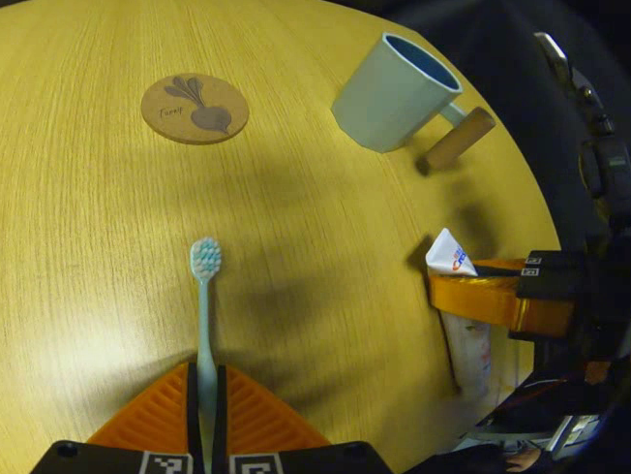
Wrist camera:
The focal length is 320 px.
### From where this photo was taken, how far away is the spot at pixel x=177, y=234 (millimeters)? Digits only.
159

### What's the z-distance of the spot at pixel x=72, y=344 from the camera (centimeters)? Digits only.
11.1

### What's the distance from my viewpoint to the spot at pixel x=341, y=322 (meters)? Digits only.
0.189

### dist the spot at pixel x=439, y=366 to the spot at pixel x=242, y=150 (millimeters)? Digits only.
242

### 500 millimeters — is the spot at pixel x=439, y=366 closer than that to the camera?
yes

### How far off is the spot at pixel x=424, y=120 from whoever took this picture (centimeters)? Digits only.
22.6

